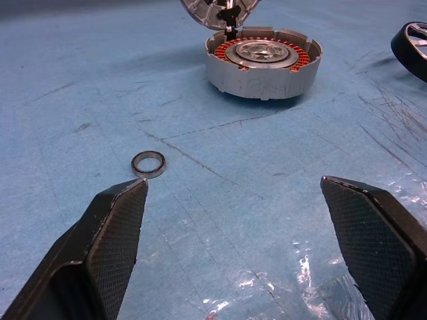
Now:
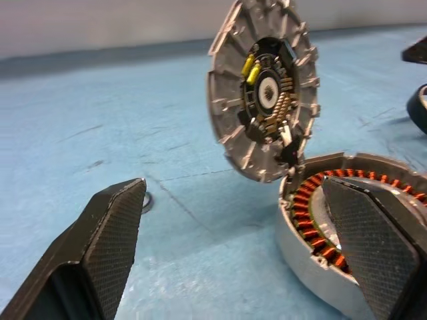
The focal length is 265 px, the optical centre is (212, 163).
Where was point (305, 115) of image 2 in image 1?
moved
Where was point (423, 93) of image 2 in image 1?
[407, 32]
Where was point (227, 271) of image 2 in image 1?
[268, 221]
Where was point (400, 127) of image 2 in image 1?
[384, 69]
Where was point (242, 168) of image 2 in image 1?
moved
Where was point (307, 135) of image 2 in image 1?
moved
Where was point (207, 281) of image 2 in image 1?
[252, 234]
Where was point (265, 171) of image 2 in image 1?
moved
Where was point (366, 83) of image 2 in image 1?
[341, 27]
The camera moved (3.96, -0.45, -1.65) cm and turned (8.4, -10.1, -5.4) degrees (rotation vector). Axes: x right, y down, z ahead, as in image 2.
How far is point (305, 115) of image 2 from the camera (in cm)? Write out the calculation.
In image 1: it moved, so can't triangulate
Depth by eye ≈ 15.9 cm
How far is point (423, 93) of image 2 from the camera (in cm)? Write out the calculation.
In image 1: (407, 32)
Lens distortion: too large to triangulate
Depth by eye ≈ 23.2 cm
